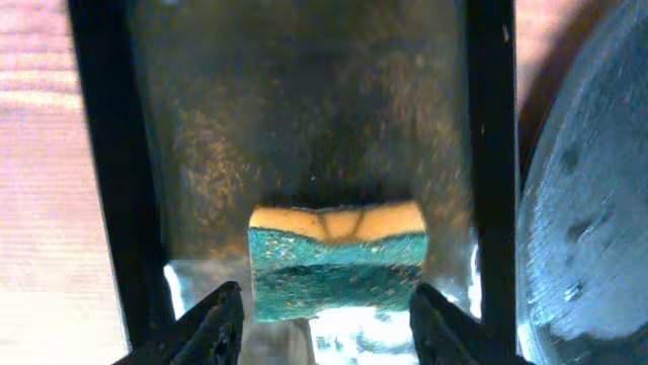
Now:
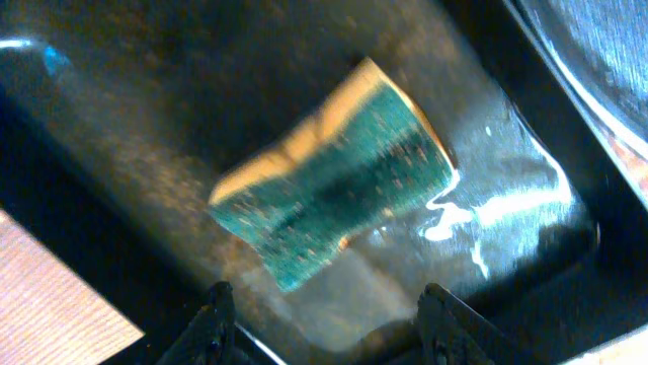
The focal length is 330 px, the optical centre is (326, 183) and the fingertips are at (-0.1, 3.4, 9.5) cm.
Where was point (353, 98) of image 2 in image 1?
[401, 225]
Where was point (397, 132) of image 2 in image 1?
[409, 260]
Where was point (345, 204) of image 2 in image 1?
[345, 284]
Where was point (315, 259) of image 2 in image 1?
[299, 311]
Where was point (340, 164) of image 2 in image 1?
[361, 258]
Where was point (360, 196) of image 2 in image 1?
[358, 285]
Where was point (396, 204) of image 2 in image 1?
[380, 305]
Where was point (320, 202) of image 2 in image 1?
[328, 272]
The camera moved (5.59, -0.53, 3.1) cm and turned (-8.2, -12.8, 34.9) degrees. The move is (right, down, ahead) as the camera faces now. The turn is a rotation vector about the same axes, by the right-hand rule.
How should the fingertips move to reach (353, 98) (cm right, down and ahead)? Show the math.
In image 1: (401, 225)
Lens distortion: small
Without the rotation = (401, 225) rotated by (8.2, 12.8, -34.9) degrees = (477, 104)
Parallax in x = 477 − 353 = 124 px
Pixels from centre = 477 − 326 = 151 px
Depth = (focal length × move right − pixels from centre × move ahead) / parallax = (330 × 5.59 − 151 × 3.1) / 124 = (1844.7 − 468.1) / 124 = 1376.6 / 124 = 11.1 cm
Right of the camera = (x − centre x) × depth / focal length = (353 − 326) × 11.1 / 330 = 0.9 cm
Down from the camera = (y − centre y) × depth / focal length = (98 − 183) × 11.1 / 330 = -2.9 cm
From the fingertips = (right, down, depth) − fingertips = (0.9, -2.9, 11.1) − (-0.1, 3.4, 9.5) = (1.0, -6.3, 1.6) cm
Is that point where the fingertips would close? no
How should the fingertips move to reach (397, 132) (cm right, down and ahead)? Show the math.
In image 1: (409, 260)
Lens distortion: small
Without the rotation = (409, 260) rotated by (8.2, 12.8, -34.9) degrees = (506, 130)
Parallax in x = 506 − 397 = 109 px
Pixels from centre = 506 − 326 = 180 px
Depth = (focal length × move right − pixels from centre × move ahead) / parallax = (330 × 5.59 − 180 × 3.1) / 109 = (1844.7 − 558) / 109 = 1286.7 / 109 = 11.8 cm
Right of the camera = (x − centre x) × depth / focal length = (397 − 326) × 11.8 / 330 = 2.5 cm
Down from the camera = (y − centre y) × depth / focal length = (132 − 183) × 11.8 / 330 = -1.8 cm
From the fingertips = (right, down, depth) − fingertips = (2.5, -1.8, 11.8) − (-0.1, 3.4, 9.5) = (2.6, -5.2, 2.3) cm
Is that point where the fingertips would close? no
